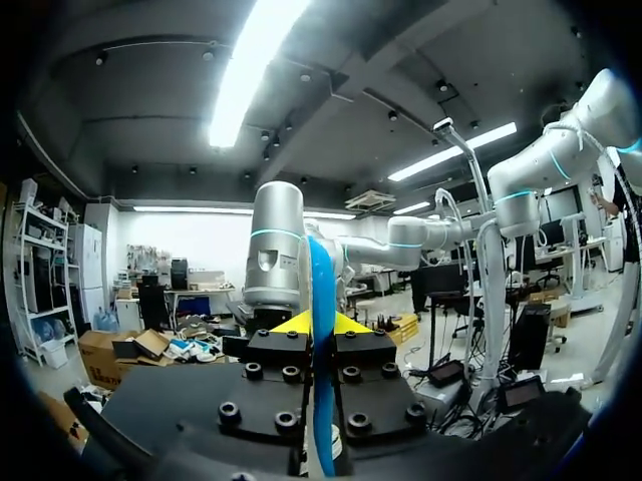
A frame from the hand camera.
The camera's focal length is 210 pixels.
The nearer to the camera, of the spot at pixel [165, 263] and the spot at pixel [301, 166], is the spot at pixel [165, 263].
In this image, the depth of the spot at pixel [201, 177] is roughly 4.0 m.
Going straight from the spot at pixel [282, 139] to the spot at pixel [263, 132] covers 0.4 m.
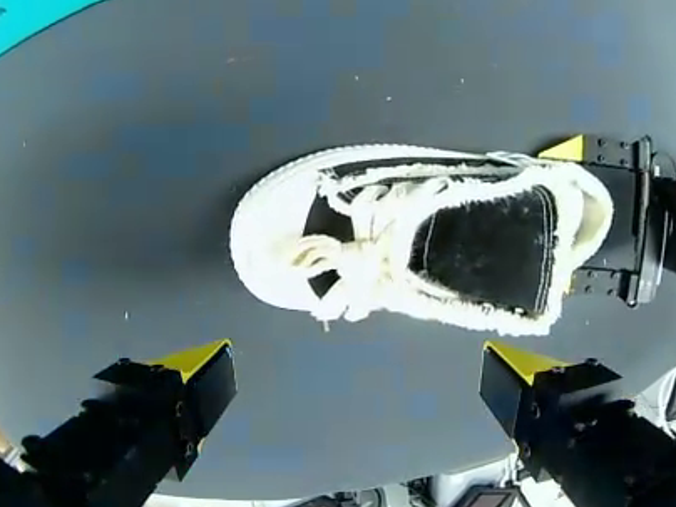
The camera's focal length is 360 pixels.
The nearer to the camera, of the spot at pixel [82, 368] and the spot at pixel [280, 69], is the spot at pixel [280, 69].
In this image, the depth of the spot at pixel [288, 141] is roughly 0.2 m.
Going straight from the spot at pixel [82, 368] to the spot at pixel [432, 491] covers 1.1 m.
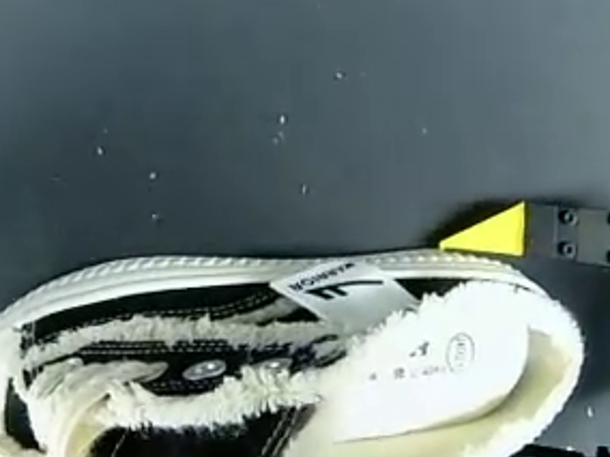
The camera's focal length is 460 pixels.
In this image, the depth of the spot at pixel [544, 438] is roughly 0.2 m.
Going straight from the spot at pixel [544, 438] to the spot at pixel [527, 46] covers 0.2 m.
